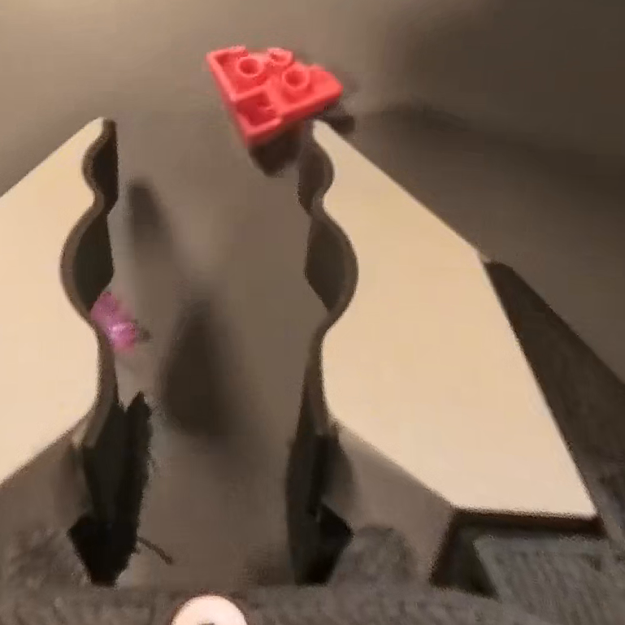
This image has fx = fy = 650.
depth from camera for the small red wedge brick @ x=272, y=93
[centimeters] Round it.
14 centimeters
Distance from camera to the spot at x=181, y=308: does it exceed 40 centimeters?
no
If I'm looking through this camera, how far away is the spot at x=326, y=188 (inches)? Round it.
5 inches
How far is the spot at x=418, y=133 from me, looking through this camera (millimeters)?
153 millimeters
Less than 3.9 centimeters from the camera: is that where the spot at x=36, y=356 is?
no
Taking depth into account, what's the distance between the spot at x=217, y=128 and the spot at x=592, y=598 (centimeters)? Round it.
12 centimeters
